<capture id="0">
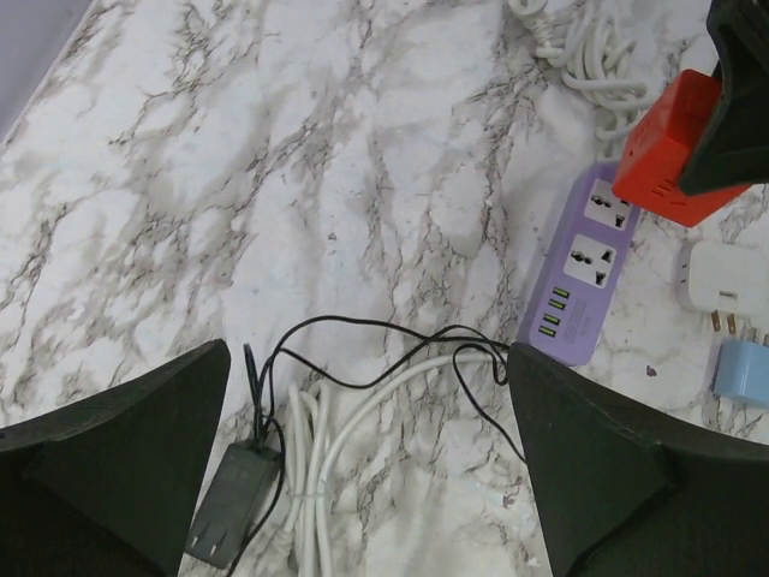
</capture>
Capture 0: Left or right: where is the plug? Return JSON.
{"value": "left"}
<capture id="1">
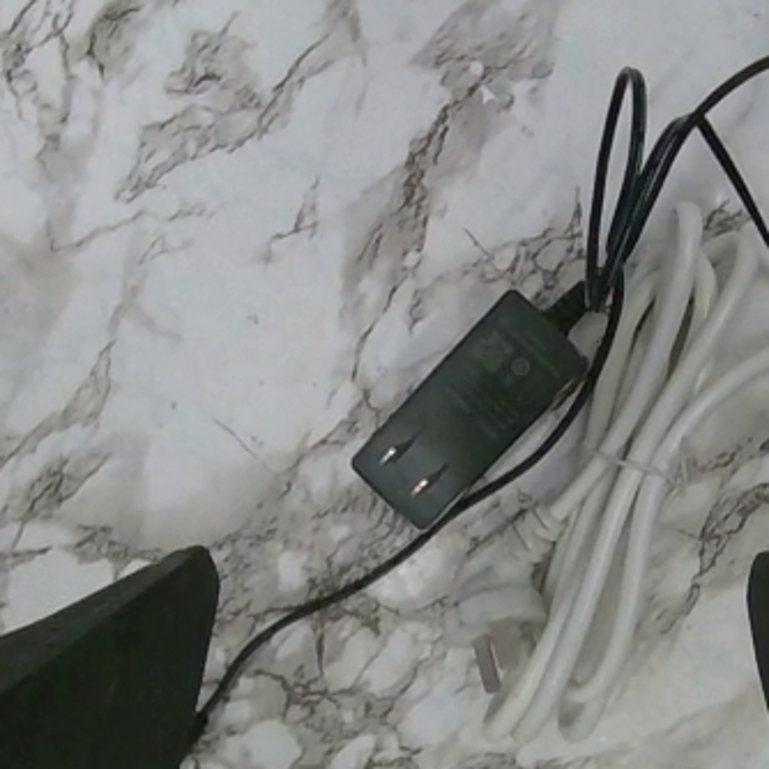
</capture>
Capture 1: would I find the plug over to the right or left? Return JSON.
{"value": "right"}
